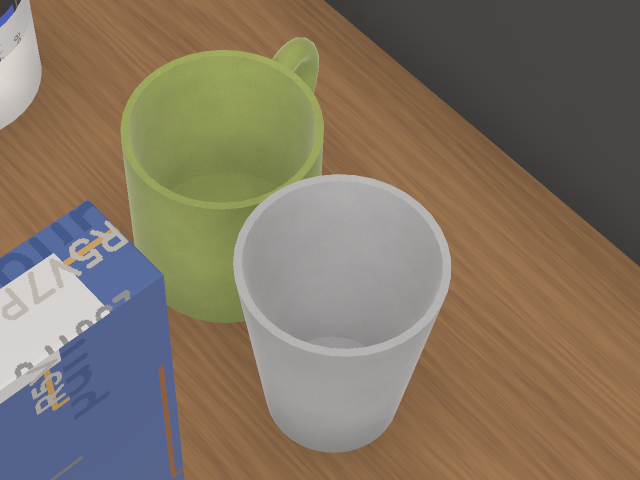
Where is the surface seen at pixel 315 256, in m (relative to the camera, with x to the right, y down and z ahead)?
(-0.002, 0.006, 0.565)

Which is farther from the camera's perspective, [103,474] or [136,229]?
[136,229]

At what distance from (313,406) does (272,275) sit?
52 millimetres

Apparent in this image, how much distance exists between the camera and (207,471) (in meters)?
0.573

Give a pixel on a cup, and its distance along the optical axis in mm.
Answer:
[339, 295], 584 mm

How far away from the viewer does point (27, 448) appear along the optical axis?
0.418 metres

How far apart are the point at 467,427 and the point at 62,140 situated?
0.720 ft

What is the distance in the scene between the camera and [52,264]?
0.408 metres

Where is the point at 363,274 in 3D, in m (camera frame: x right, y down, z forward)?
(0.017, 0.013, 0.572)

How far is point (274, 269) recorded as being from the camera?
55.6 centimetres

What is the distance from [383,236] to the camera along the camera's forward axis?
0.552m

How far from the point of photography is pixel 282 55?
599 millimetres

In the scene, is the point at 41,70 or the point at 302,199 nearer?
the point at 302,199

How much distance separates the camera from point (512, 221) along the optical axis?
25.34 inches

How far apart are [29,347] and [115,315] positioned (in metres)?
0.025

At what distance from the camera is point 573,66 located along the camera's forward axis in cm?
59.0

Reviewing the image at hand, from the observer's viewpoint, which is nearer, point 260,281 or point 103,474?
point 103,474

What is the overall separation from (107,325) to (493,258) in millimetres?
263
